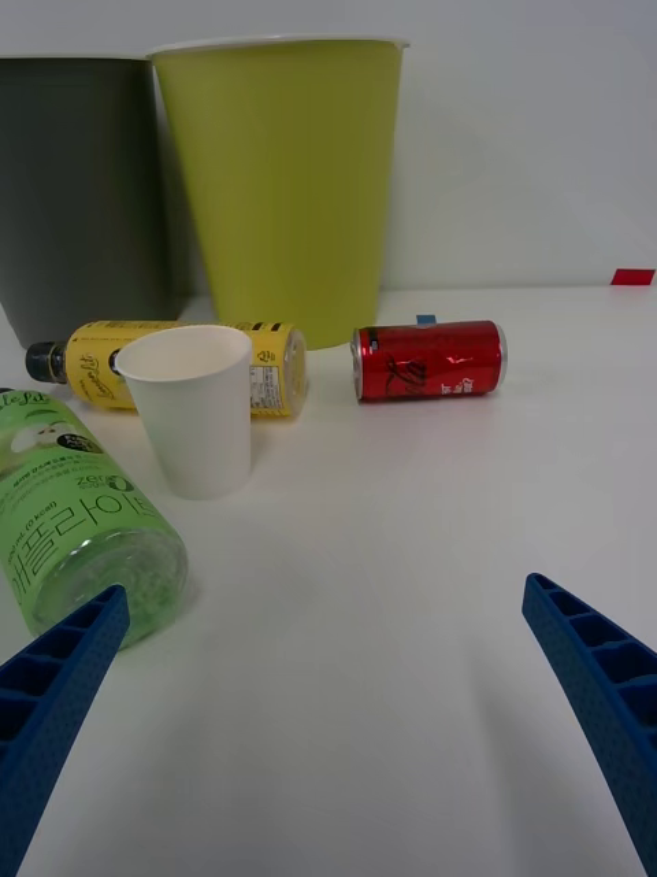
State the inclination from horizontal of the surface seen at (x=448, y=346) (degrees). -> 45 deg.
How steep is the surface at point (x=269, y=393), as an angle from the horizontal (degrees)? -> 85 deg.
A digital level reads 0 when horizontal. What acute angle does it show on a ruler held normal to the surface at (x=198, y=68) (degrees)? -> 15 deg.
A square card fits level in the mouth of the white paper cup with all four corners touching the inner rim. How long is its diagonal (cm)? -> 6.4 cm.
